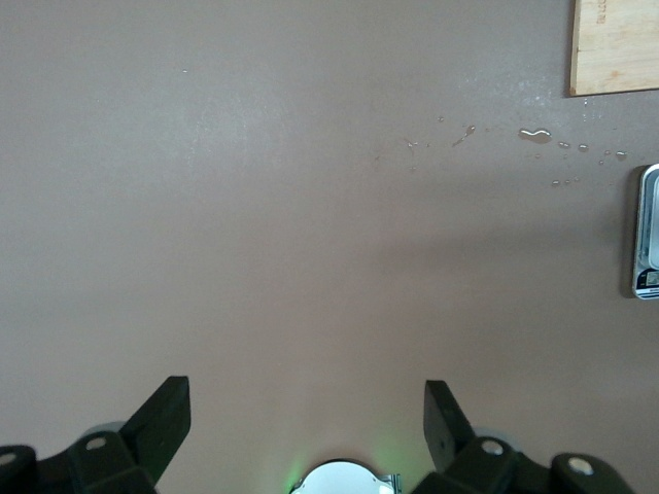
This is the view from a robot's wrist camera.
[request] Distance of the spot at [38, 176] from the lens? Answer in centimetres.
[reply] 58.1 centimetres.
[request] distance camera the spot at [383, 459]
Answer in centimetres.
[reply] 69.8 centimetres.
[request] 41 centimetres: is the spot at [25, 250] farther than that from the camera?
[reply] Yes.
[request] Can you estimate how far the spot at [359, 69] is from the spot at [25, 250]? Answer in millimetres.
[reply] 571 millimetres.
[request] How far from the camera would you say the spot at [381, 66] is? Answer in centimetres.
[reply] 54.1 centimetres.
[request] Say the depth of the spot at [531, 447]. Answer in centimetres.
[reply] 68.9 centimetres.
